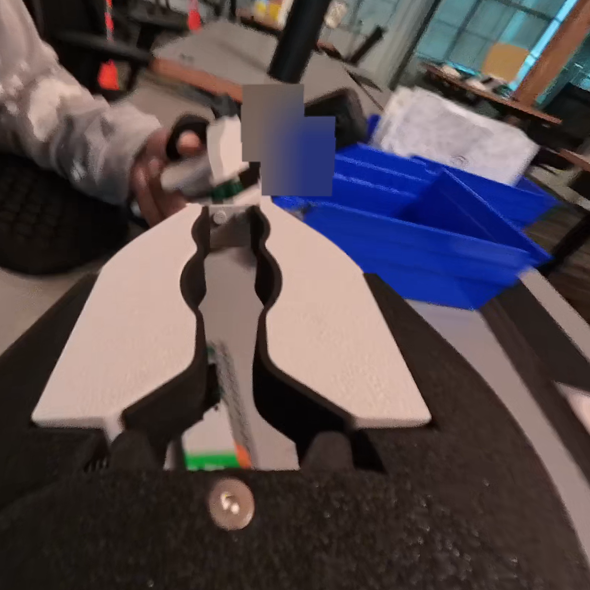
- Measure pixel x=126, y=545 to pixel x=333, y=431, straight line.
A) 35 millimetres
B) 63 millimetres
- A)
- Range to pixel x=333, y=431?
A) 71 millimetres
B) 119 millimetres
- A)
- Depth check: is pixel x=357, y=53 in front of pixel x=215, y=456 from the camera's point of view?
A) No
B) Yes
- A)
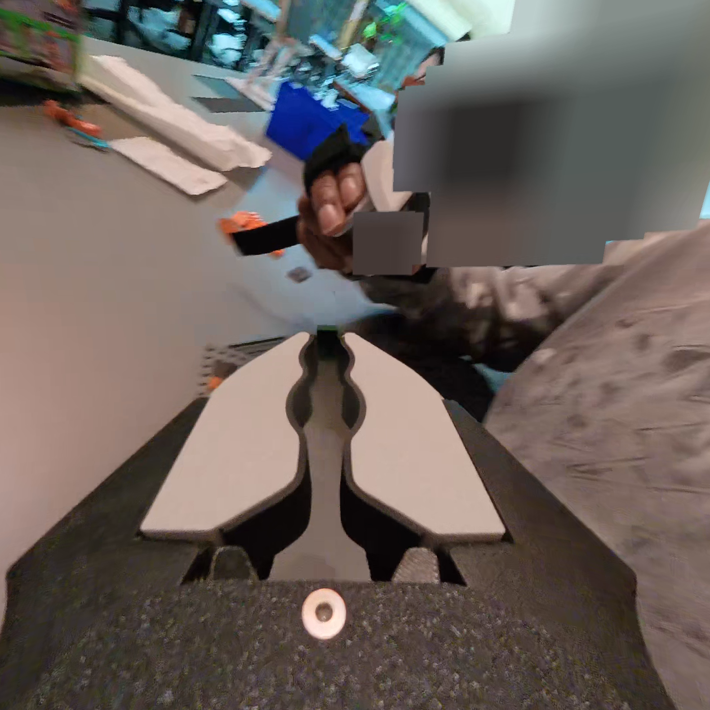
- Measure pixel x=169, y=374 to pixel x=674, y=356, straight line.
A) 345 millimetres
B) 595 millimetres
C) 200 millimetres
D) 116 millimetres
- A)
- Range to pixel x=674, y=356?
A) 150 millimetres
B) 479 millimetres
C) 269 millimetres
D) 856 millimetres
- C)
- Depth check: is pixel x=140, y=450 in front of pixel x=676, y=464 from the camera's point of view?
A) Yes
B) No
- A)
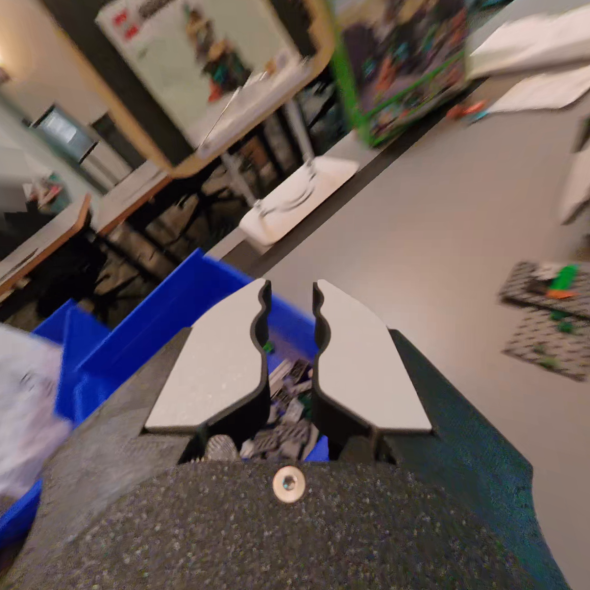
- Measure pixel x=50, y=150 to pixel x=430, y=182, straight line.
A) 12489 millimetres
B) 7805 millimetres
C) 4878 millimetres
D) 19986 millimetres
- C)
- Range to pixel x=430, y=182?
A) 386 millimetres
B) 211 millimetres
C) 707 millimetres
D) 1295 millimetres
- A)
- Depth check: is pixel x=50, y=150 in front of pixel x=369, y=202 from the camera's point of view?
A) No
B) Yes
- A)
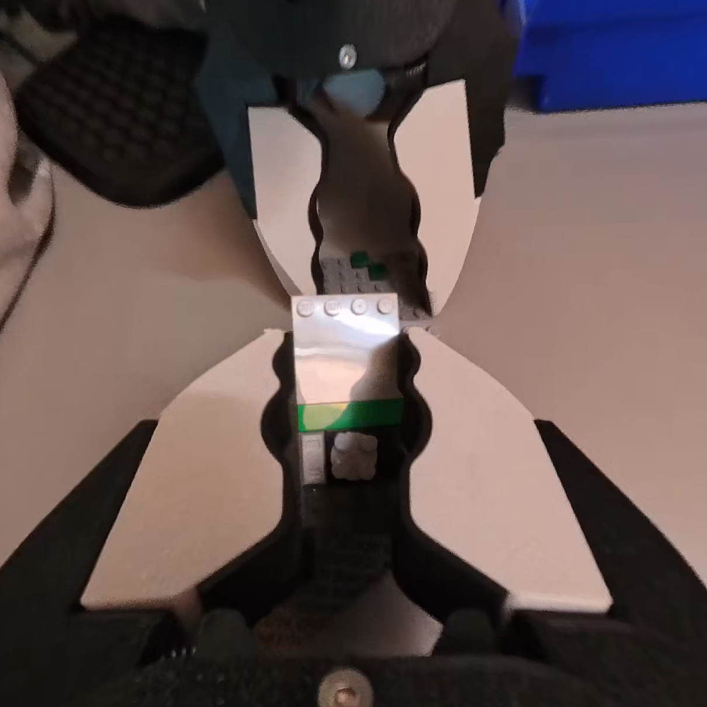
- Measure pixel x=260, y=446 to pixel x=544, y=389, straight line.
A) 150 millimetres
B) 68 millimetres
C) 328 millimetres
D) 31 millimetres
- A)
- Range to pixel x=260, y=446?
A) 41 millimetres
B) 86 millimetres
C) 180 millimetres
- B)
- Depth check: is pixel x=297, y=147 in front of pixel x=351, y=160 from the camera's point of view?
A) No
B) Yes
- B)
